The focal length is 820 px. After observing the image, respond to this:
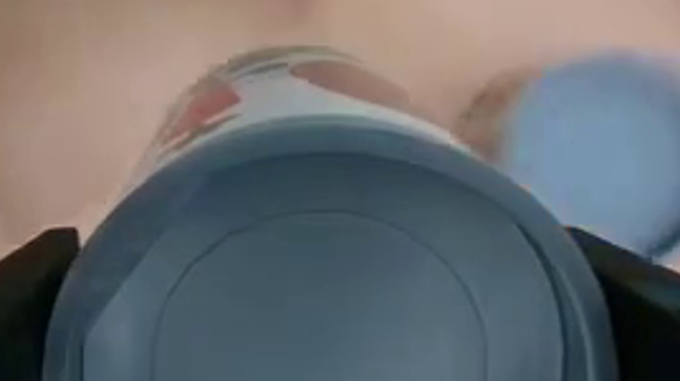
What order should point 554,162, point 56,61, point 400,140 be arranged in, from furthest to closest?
point 56,61
point 554,162
point 400,140

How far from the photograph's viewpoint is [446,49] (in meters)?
0.289

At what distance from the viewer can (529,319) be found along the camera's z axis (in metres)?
0.089

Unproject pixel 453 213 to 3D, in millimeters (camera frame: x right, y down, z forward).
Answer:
(11, 2, 84)

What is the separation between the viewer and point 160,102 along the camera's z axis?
0.284m

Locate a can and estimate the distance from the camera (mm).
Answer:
(322, 341), 85 mm

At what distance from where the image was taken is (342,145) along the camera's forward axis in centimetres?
7.8

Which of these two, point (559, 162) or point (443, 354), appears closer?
point (443, 354)

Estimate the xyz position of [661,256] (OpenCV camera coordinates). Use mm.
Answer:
(87, 17, 239)

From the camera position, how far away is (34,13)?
0.914 ft

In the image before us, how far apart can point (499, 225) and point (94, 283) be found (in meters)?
0.041

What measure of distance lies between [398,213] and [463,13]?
0.715 ft

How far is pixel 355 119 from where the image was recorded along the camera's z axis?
80 millimetres

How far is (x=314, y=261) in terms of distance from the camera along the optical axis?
83mm

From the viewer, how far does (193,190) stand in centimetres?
7.9

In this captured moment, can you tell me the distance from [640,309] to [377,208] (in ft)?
0.094

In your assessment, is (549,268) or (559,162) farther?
(559,162)
